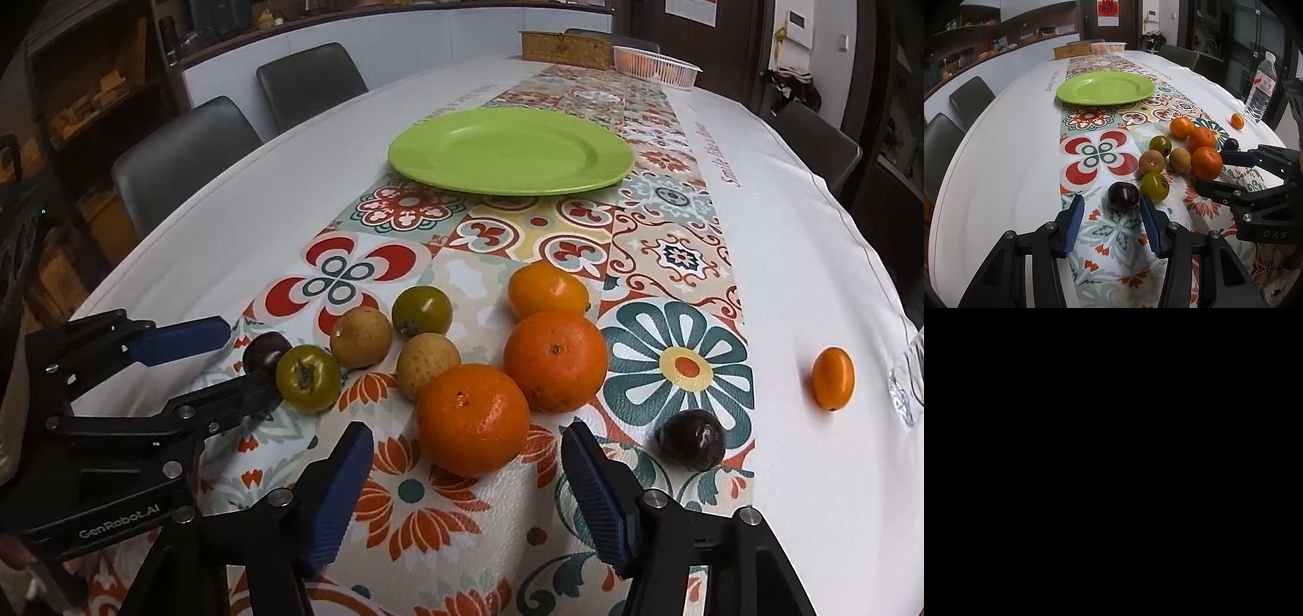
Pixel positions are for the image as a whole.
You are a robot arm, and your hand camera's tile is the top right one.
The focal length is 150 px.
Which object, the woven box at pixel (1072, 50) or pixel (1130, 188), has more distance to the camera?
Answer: The woven box at pixel (1072, 50) is the more distant one.
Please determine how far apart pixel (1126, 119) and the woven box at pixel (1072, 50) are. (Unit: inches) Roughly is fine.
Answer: My estimate is 36 in.
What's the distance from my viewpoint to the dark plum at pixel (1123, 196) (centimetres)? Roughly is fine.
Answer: I'd estimate 12 cm.
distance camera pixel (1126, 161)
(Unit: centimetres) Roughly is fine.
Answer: Roughly 17 cm from the viewpoint.
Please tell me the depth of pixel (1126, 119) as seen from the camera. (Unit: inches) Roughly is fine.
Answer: It's 9 in away.
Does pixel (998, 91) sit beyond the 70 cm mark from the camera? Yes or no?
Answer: Yes.
